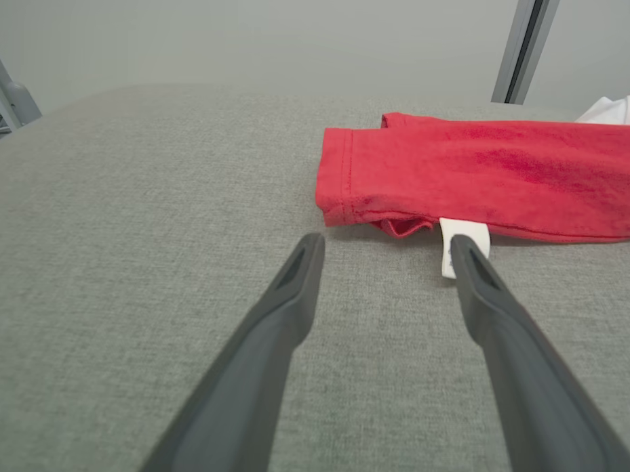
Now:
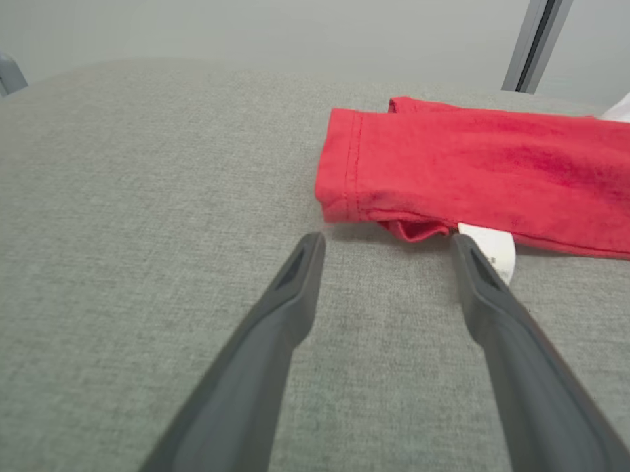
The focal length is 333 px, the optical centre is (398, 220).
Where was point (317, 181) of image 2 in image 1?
[317, 190]
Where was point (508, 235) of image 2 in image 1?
[484, 226]
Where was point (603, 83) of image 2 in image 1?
[588, 90]
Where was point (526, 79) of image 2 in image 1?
[515, 88]
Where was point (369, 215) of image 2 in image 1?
[363, 216]
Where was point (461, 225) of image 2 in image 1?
[442, 220]
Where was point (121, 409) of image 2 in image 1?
[161, 380]
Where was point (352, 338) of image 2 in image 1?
[353, 319]
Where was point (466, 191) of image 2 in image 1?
[448, 193]
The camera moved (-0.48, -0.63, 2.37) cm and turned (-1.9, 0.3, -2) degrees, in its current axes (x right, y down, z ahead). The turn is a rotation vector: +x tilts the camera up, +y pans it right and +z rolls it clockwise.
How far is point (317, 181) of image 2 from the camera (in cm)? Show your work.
Same point in image 1: (317, 190)
Lens distortion: small
Without the rotation = (317, 190) rotated by (1.9, -0.3, 2) degrees = (316, 176)
Disparity in y = 176 − 181 = -5 px, too small to triangulate
Depth ≈ 14.5 cm
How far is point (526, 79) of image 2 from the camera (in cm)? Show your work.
Same point in image 1: (515, 88)
Lens distortion: small
Without the rotation = (515, 88) rotated by (1.9, -0.3, 2) degrees = (519, 80)
Disparity in x = 519 − 526 = -7 px, too small to triangulate
Depth ≈ 65.1 cm
